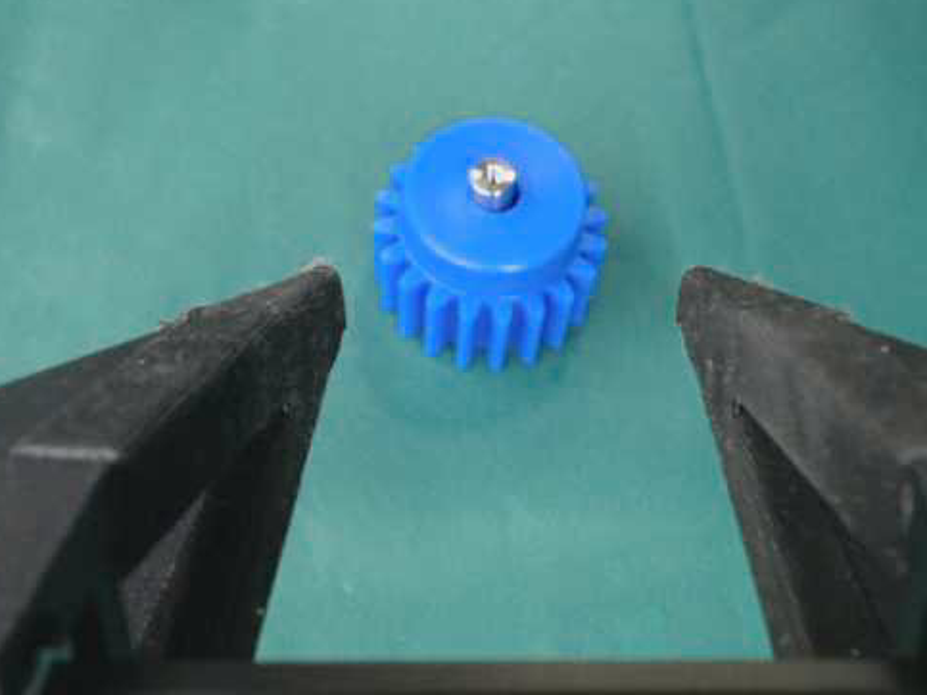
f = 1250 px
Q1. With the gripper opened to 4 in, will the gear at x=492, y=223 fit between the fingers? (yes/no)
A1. Yes.

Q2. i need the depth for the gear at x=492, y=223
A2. 32.6 cm from the camera.

